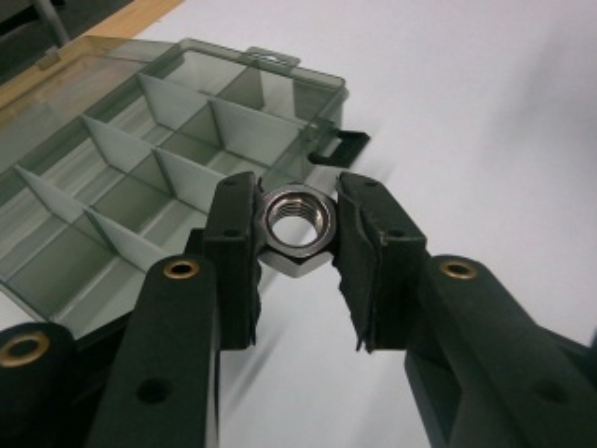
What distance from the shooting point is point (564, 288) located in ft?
0.651

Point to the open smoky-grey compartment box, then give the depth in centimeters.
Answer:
[127,178], 20.1 centimeters

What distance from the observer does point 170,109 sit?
0.872 feet

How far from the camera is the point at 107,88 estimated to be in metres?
0.321

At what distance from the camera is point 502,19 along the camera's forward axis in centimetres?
35.7

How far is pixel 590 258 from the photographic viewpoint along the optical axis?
20.8cm

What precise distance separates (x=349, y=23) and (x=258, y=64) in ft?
0.480

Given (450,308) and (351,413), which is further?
(351,413)

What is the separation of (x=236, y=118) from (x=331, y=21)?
19.6cm

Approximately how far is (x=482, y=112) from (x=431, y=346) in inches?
9.69

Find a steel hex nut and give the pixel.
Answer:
(299, 224)

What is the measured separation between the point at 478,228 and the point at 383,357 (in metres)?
0.090

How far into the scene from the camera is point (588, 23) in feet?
1.128

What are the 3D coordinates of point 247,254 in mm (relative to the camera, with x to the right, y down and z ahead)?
(-10, 6, 79)

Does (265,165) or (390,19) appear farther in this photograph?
(390,19)

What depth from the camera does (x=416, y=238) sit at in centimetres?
7.8

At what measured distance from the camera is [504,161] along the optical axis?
0.823 ft

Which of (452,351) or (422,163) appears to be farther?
(422,163)

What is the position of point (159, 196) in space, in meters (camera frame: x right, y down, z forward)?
(-0.081, -0.016, 0.230)
